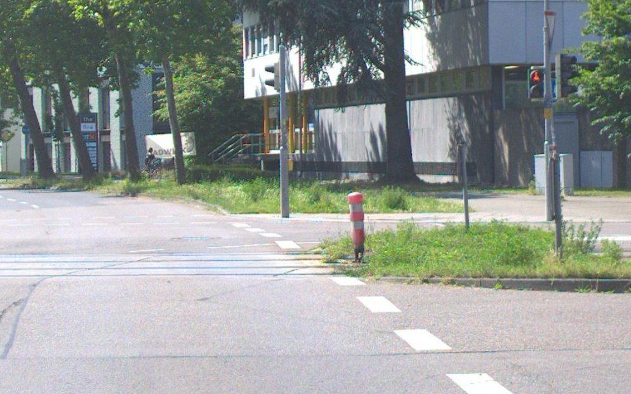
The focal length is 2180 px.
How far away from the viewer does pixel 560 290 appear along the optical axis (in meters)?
19.9

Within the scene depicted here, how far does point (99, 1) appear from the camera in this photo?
7001cm

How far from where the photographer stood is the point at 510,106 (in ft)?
224

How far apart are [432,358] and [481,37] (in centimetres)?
5563

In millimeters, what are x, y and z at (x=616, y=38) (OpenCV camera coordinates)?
(9232, -4848, 66958)

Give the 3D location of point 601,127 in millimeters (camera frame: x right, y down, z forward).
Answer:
(8353, -2030, 63721)

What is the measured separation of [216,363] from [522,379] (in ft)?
7.21

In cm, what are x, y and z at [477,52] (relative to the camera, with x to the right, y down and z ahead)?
(518, -461, 6986)

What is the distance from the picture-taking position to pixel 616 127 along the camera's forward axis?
6280 centimetres

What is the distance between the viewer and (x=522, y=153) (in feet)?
221

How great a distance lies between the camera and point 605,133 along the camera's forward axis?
6350 cm

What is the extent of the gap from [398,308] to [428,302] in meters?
0.67

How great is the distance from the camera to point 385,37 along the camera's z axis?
6520cm

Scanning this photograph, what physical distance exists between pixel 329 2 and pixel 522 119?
7.52 metres

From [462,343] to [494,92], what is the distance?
54.8 meters

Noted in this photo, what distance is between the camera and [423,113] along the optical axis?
6903 cm

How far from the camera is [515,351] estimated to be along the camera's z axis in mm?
15027
